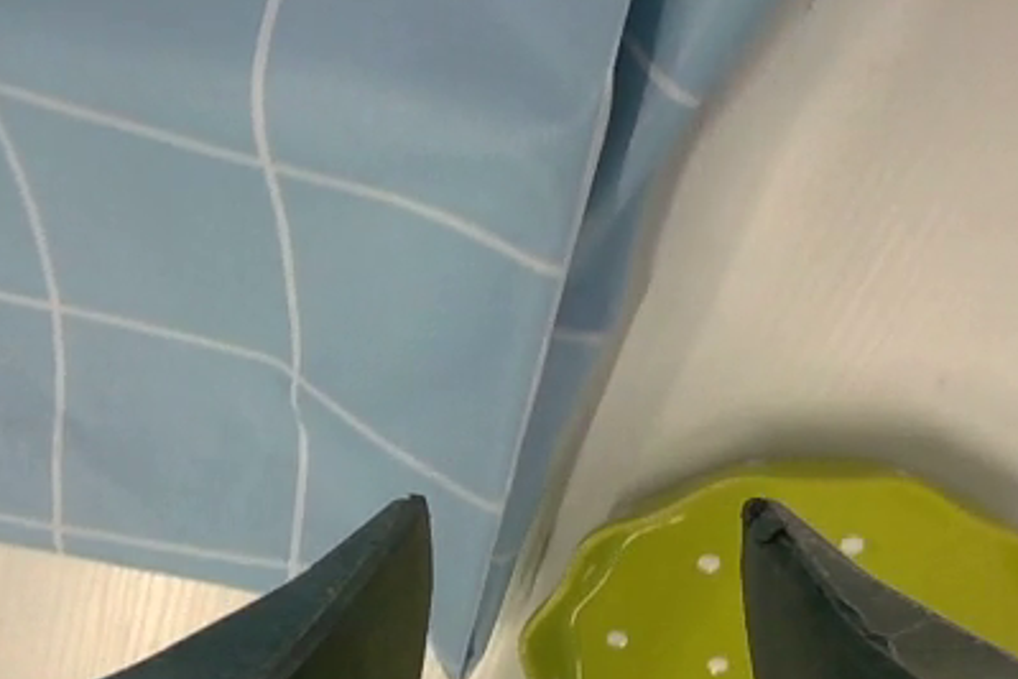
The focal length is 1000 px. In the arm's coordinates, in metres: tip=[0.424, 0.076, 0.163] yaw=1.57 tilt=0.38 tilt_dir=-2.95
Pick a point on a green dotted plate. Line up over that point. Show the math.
Green dotted plate: at (634, 652)
Where the gripper would land: (625, 214)
Offset right in the picture ≈ 0.005 m
Offset up in the picture ≈ -0.169 m
Picture right, in the arm's axes = (cos(yaw), sin(yaw)) = (cos(1.57), sin(1.57)) = (0.001, 1.000)
Picture up, in the arm's axes = (-sin(yaw), cos(yaw)) = (-1.000, 0.001)
Move = offset right × picture right + offset up × picture up = 0.005 × (0.001, 1.000) + (-0.169) × (-1.000, 0.001) = (0.169, 0.005) m
Goal = tip + move = (0.424, 0.076) + (0.169, 0.005) = (0.593, 0.081) m
Length of the move = √(0.169² + 0.005²) = 0.169 m
Lined up before the move (within 0.02 m)? 0.169 ≥ 0.02, so no
